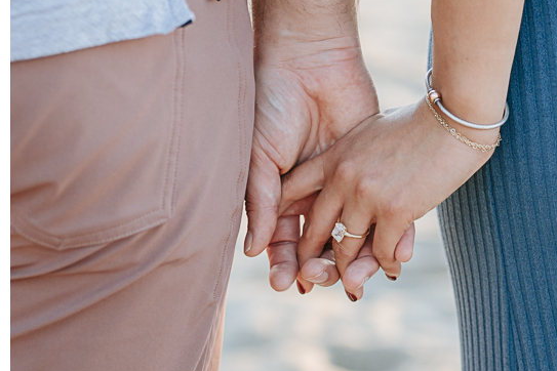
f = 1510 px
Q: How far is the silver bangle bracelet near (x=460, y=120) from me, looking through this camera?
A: 1.029 metres
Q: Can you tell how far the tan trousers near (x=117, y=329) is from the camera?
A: 0.937 metres
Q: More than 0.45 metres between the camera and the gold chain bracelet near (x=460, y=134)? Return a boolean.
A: True
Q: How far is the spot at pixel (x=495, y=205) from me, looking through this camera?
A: 1.053 metres
